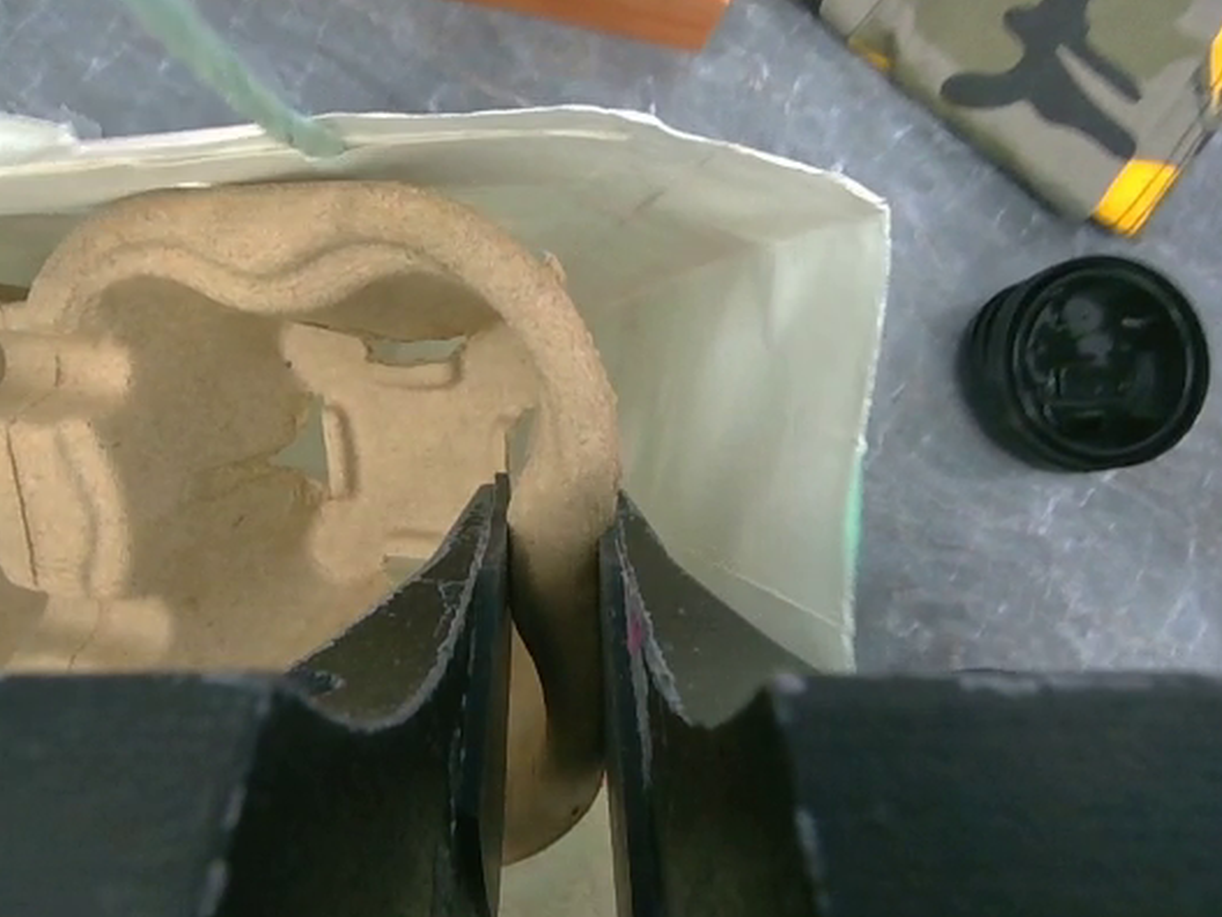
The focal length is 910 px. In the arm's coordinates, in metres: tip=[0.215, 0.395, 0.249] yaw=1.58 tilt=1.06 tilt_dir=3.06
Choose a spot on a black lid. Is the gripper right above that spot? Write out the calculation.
Black lid: at (1084, 360)
Going straight down, the gripper lands at: (555, 505)
Offset right in the image ≈ 0.262 m
Offset up in the image ≈ 0.074 m
Image right, in the arm's axes = (cos(yaw), sin(yaw)) = (cos(1.58), sin(1.58)) = (-0.009, 1.000)
Image up, in the arm's axes = (-sin(yaw), cos(yaw)) = (-1.000, -0.009)
Move = offset right · image right + offset up · image up = 0.262 · (-0.009, 1.000) + 0.074 · (-1.000, -0.009) = (-0.076, 0.261) m
New position = tip + move = (0.215, 0.395) + (-0.076, 0.261) = (0.139, 0.656) m
Length of the move = √((-0.076)² + 0.261²) = 0.272 m
Lined up (within 0.02 m)? 0.272 ≥ 0.02, so no
